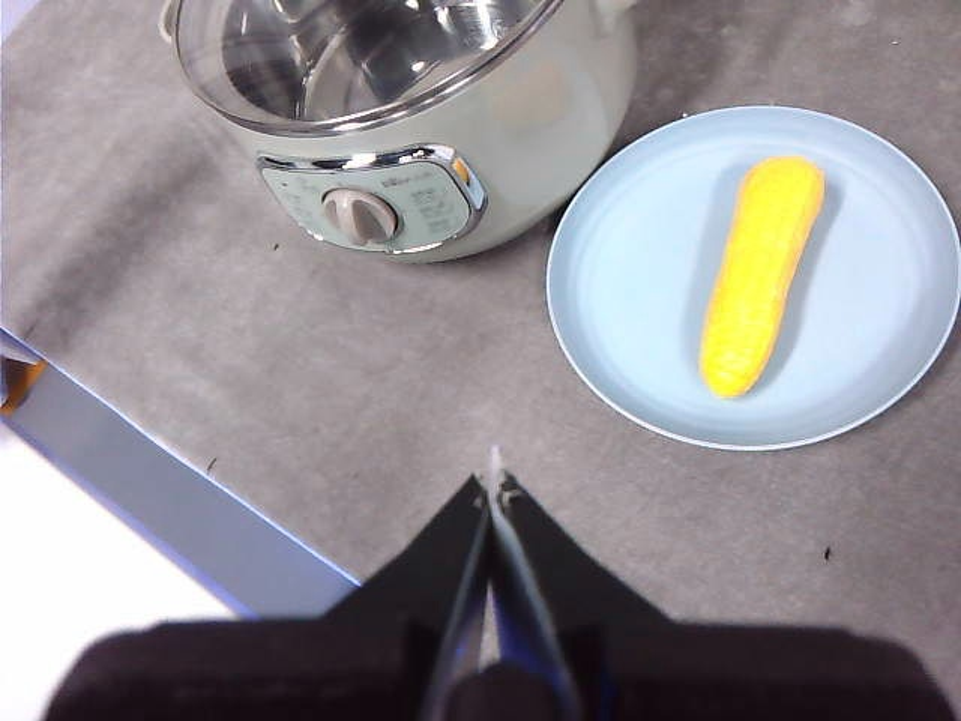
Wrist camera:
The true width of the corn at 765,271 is 3.4 cm.
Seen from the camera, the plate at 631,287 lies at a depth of 38.4 cm.
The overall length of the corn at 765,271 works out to 13.0 cm.
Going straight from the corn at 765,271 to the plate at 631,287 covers 7.6 cm.
